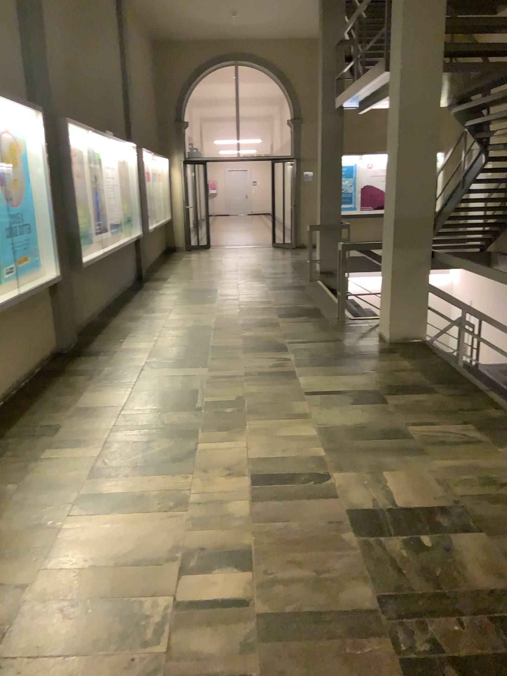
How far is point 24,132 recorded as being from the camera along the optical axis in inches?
170

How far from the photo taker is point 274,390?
427 cm

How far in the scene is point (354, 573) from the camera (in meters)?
2.23

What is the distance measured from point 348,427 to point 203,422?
0.96 m

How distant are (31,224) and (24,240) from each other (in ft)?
0.52

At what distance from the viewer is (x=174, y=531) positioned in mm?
2555

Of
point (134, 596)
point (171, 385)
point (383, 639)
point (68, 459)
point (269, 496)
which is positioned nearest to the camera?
point (383, 639)

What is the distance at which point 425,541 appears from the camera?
243 centimetres

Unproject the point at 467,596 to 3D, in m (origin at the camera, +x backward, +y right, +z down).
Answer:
(-2.10, 0.81, 1.00)

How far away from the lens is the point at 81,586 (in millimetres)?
2193

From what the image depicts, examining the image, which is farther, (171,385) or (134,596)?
(171,385)

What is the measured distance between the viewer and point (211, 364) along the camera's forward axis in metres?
4.88

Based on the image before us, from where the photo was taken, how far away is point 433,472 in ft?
9.90

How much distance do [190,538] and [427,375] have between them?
2.72 meters

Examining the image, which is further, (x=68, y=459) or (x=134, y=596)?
(x=68, y=459)

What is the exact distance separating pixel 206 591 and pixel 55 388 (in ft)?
8.86

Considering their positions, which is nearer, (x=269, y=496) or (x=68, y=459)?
(x=269, y=496)

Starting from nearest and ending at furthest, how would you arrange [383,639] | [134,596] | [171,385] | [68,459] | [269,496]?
[383,639] → [134,596] → [269,496] → [68,459] → [171,385]

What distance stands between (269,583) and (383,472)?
1084 millimetres

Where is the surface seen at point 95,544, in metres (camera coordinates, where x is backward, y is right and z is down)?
(-2.46, -0.69, 0.94)

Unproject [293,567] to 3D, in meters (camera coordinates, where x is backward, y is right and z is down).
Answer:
(-2.27, 0.17, 0.96)

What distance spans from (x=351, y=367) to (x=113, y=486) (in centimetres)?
245

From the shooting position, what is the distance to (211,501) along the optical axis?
279 cm
